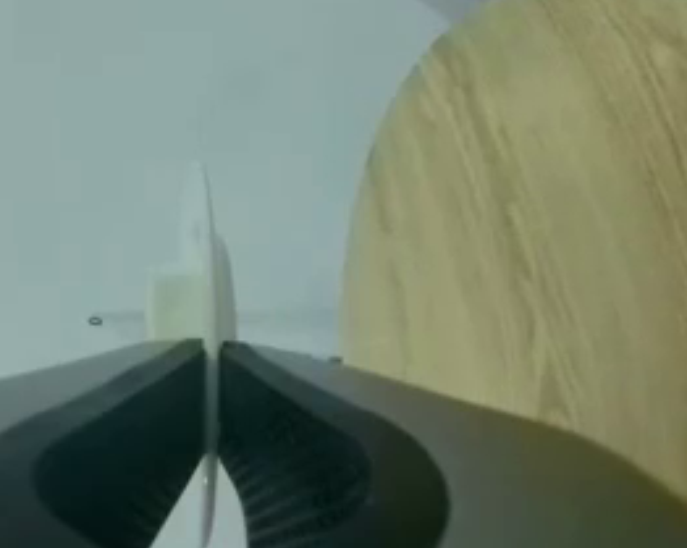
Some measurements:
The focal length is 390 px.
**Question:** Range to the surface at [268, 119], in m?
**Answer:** 0.779 m

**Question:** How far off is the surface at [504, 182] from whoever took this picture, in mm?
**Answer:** 315 mm

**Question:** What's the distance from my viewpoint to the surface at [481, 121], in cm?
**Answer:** 32.9 cm

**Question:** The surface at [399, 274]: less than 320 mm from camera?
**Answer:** No

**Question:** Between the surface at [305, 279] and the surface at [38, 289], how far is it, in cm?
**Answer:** 61.5 cm

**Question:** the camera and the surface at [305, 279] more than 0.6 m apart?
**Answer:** Yes

